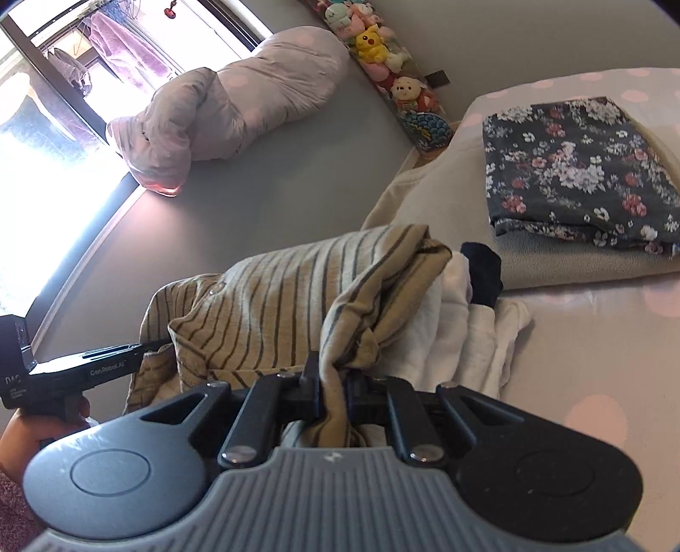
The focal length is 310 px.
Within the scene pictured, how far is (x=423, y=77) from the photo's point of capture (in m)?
1.414

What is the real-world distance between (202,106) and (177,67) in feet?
4.258

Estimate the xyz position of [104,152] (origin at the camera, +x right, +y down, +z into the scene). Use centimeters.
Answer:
(-84.3, -49.1, 87.1)

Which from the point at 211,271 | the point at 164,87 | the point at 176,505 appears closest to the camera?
the point at 176,505

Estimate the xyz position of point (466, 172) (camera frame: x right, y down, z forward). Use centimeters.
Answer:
(19.0, -16.4, 41.2)

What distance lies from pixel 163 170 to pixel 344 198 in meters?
0.867

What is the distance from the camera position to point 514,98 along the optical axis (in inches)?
24.81

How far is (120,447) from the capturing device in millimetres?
50

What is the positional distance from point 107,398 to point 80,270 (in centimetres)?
43.6

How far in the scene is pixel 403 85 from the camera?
4.597ft

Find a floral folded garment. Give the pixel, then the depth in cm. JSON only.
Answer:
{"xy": [582, 170], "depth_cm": 26.4}

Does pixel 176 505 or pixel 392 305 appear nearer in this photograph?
pixel 176 505

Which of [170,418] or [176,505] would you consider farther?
[170,418]

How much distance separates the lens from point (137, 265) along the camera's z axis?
897 mm

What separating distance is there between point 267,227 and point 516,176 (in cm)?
99.7

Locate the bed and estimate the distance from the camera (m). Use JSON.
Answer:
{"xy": [595, 382], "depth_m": 0.222}

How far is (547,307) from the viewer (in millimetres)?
305

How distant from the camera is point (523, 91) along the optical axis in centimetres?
62.3

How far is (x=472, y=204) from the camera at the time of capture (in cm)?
37.1
